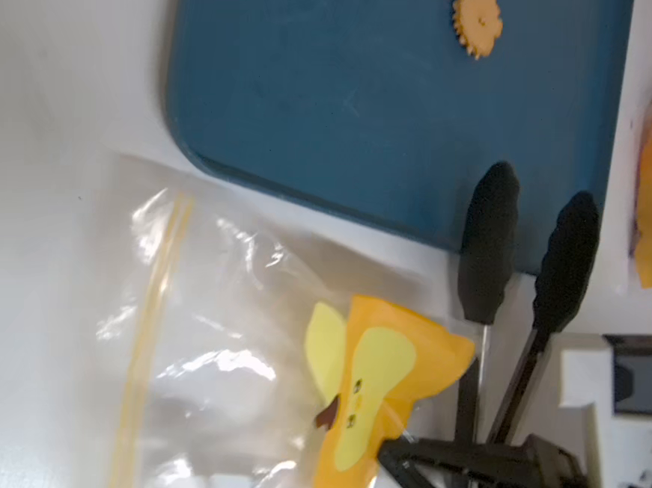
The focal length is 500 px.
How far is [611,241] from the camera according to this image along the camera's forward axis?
514 millimetres

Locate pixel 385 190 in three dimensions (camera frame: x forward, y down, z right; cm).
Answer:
(32.9, -2.8, 3.1)

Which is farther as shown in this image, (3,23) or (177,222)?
(177,222)

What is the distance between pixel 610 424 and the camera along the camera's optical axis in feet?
0.88

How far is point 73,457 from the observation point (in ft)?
0.66

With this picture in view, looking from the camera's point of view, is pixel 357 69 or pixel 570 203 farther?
pixel 570 203

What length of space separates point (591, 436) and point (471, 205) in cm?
14.7

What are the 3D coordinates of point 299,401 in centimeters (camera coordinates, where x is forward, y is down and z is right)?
(28.9, 8.6, -1.7)

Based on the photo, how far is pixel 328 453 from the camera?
0.28 metres

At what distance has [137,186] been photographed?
0.23 m

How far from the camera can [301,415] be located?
289 mm

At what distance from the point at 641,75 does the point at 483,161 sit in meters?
0.23

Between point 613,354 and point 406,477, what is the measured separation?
0.12 meters

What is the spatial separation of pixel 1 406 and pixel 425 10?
321 mm

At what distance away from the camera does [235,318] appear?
0.856 feet

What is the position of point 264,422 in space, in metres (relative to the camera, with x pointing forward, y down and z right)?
(0.273, 0.094, -0.035)

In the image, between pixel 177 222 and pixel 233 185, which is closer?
pixel 177 222

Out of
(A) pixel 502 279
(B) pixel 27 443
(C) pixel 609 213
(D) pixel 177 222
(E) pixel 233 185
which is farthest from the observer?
(C) pixel 609 213

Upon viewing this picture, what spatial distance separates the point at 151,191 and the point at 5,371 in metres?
0.10

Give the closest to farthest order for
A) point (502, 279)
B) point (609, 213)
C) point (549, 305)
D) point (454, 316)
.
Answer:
1. point (502, 279)
2. point (454, 316)
3. point (549, 305)
4. point (609, 213)

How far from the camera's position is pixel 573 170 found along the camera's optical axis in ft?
1.53

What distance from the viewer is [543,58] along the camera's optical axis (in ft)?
1.43

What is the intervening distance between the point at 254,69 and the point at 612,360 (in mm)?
212
